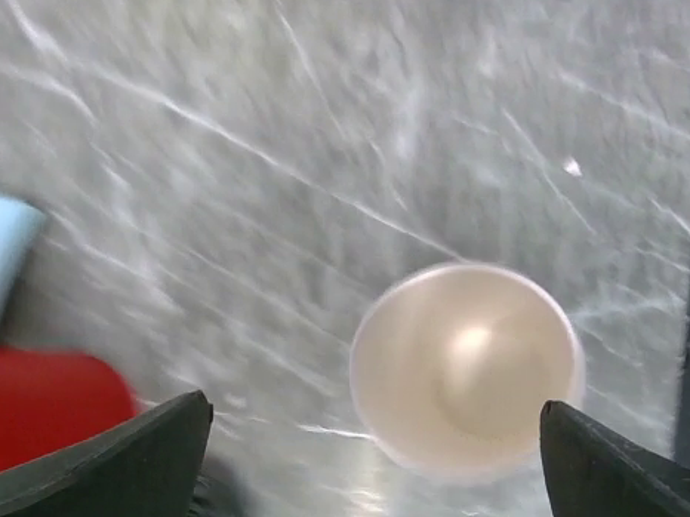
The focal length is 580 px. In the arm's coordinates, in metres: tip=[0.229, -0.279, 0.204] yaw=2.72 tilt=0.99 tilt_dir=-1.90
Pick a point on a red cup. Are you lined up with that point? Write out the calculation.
Red cup: pixel (0, 406)
Where the gripper would land if lowered vertically: (430, 407)
Offset right in the picture ≈ -0.187 m
Offset up in the picture ≈ -0.003 m
Picture right, in the arm's axes = (cos(yaw), sin(yaw)) = (cos(2.72), sin(2.72)) = (-0.912, 0.409)
Picture up, in the arm's axes = (-sin(yaw), cos(yaw)) = (-0.409, -0.912)
Move = offset right · picture right + offset up · picture up = -0.187 · (-0.912, 0.409) + (-0.003) · (-0.409, -0.912) = (0.172, -0.074) m
Target = tip + move = (0.229, -0.279) + (0.172, -0.074) = (0.401, -0.353) m
Distance to move = √(0.172² + (-0.074)²) = 0.187 m
Lined up (within 0.02 m)? 0.187 ≥ 0.02, so no
